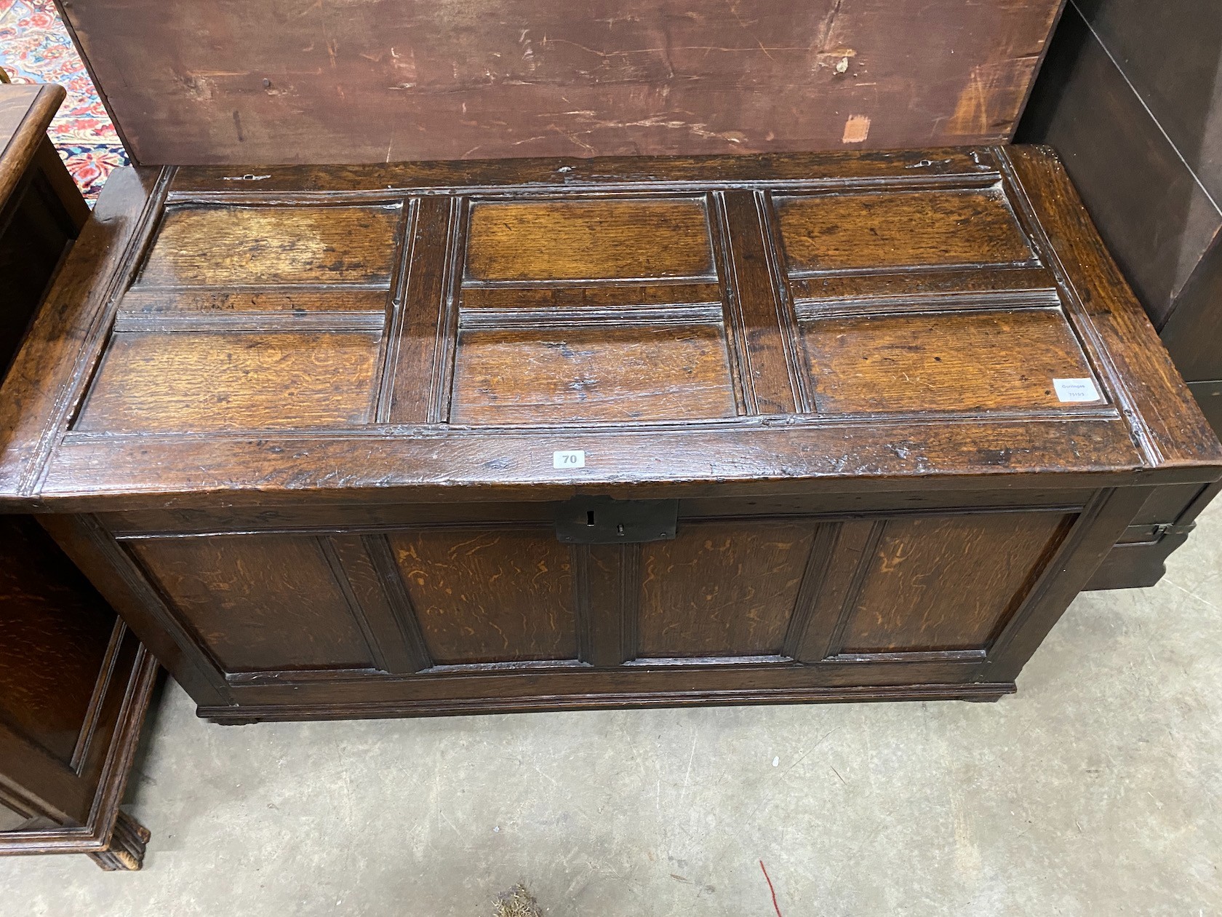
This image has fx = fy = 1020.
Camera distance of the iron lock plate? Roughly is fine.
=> 115 centimeters
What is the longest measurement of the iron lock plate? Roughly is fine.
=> 14 centimeters
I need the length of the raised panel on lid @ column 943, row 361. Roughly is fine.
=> 31 centimeters
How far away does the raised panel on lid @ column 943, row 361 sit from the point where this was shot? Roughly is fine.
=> 115 centimeters
